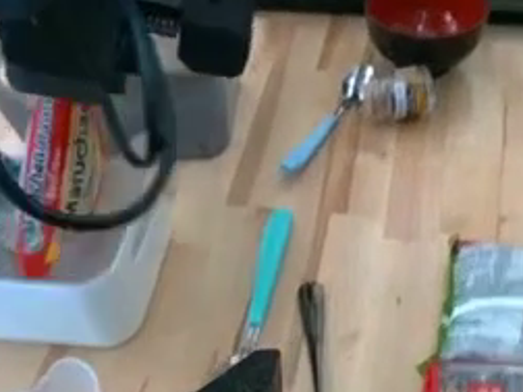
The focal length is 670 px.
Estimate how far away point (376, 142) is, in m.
0.60
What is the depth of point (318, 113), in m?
0.62
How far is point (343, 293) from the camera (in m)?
0.50
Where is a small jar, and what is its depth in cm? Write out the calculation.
Location: (395, 92)
Opposite edges: (362, 94), (434, 94)
Size in pixels = 434 - 362 = 72 px
Physical size: about 6.5 cm
Depth = focal length * physical size / size in pixels = 670 * 6.5 / 72 = 60.5 cm
